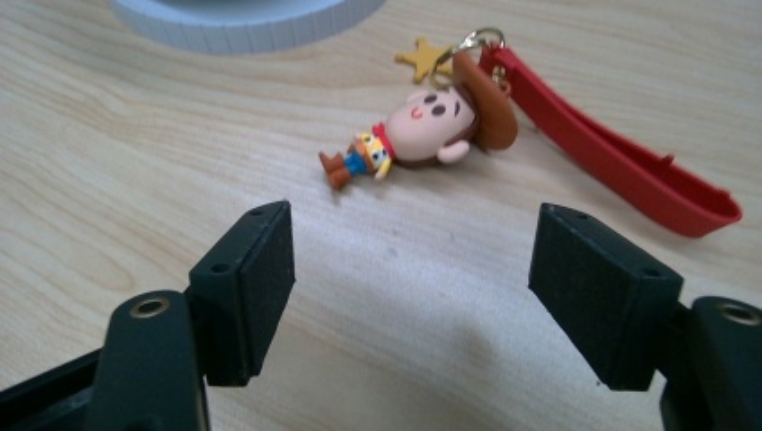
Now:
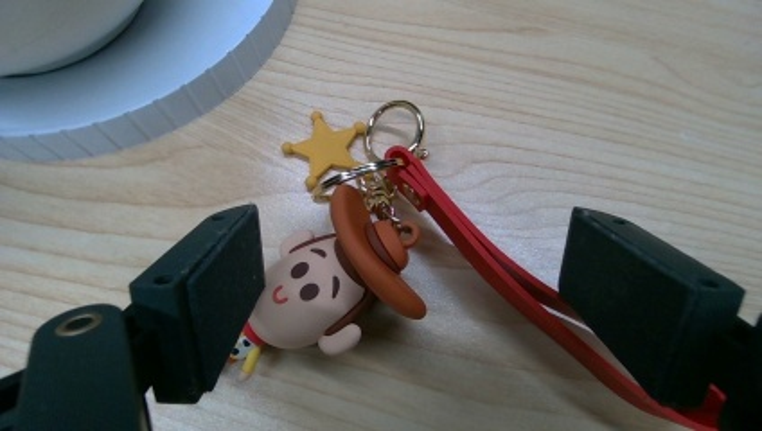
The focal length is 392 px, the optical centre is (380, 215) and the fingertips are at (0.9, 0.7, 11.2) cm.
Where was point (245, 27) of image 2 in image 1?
out of view
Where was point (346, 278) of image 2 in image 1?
[464, 105]
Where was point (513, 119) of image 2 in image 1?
[565, 55]
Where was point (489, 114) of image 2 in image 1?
[547, 50]
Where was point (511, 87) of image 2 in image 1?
[563, 36]
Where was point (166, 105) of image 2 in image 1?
[315, 18]
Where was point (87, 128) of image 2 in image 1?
[262, 26]
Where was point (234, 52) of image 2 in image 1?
out of view
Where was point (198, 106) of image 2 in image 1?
[333, 27]
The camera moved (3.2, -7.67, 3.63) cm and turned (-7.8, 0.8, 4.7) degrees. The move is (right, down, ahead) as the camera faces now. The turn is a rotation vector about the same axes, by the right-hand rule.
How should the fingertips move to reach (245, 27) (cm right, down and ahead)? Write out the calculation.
In image 1: out of view, so can't triangulate
Depth ≈ 14.2 cm
Right of the camera = (x - centre x) * depth / focal length = (245 - 380) * 14.2 / 392 = -4.9 cm
Down from the camera = (y - centre y) * depth / focal length = (27 - 215) * 14.2 / 392 = -6.8 cm
From the fingertips = (right, down, depth) - fingertips = (-4.9, -6.8, 14.2) - (0.9, 0.7, 11.2) = (-5.8, -7.5, 3.0) cm
Between the fingers? no
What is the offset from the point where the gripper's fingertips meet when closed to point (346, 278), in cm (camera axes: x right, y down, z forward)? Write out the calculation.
In image 1: (464, 105)
Lens distortion: small
Corrected for the turn = (464, 105) rotated by (7.8, -0.8, -4.7) degrees = (450, 38)
Parallax in y = 38 - 278 = -240 px
Pixels from centre = 38 - 215 = -177 px
Depth = (focal length * move down - pixels from centre * move ahead) / parallax = (392 * (-7.67) - (-177) * 3.63) / (-240) = (-3006.64 - (-642.51)) / (-240) = -2364.13 / (-240) = 9.9 cm
Right of the camera = (x - centre x) * depth / focal length = (346 - 380) * 9.9 / 392 = -0.9 cm
Down from the camera = (y - centre y) * depth / focal length = (278 - 215) * 9.9 / 392 = 1.6 cm
From the fingertips = (right, down, depth) - fingertips = (-0.9, 1.6, 9.9) - (0.9, 0.7, 11.2) = (-1.8, 0.9, -1.3) cm
Between the fingers? yes
